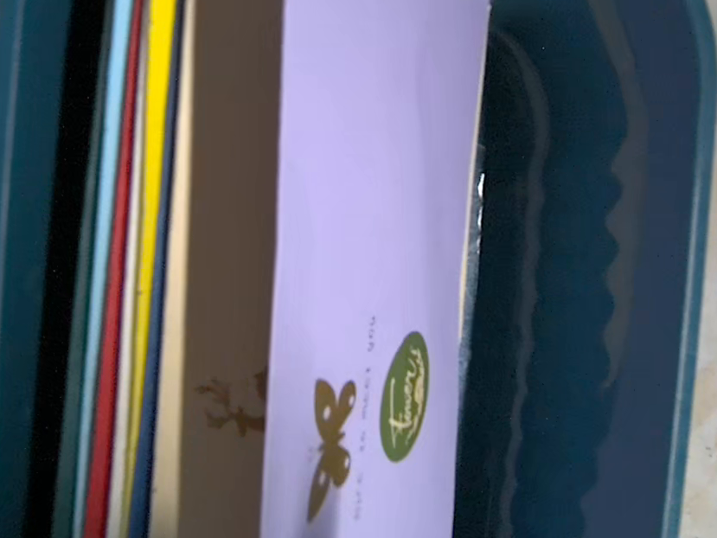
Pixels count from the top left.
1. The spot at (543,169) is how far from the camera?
19.3 cm
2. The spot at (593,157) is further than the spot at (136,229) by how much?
6.6 cm
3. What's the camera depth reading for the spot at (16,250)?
11.9 cm
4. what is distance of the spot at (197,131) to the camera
11.2 cm
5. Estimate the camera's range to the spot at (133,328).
10.9 cm
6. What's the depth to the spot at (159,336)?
11.1 cm
